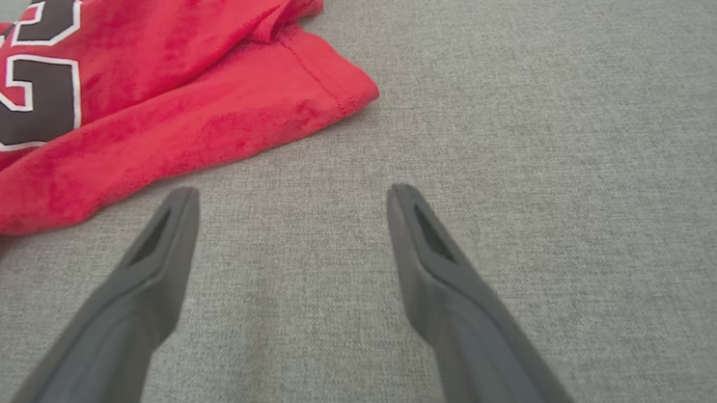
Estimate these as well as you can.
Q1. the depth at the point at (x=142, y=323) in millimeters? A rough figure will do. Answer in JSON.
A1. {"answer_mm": 75}

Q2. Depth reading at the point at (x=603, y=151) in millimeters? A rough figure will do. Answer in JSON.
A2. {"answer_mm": 191}

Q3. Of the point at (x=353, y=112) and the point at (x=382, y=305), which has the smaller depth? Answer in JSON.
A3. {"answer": "point at (x=382, y=305)"}

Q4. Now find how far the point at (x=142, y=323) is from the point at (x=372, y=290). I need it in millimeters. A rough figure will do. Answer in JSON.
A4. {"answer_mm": 94}

